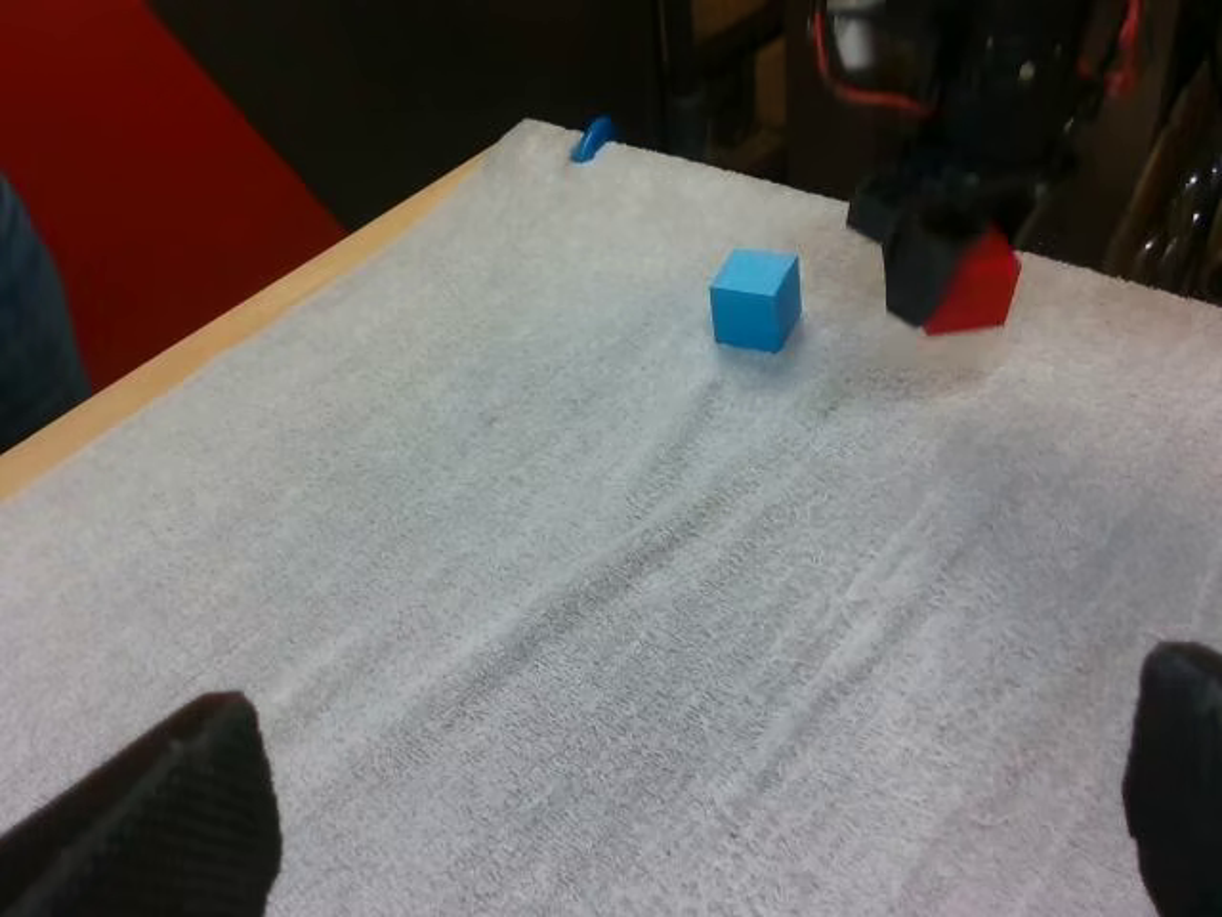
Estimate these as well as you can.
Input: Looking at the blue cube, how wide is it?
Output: Width-wise, the blue cube comes in at 48 millimetres.
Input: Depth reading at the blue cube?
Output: The blue cube lies at roughly 609 millimetres from the camera.
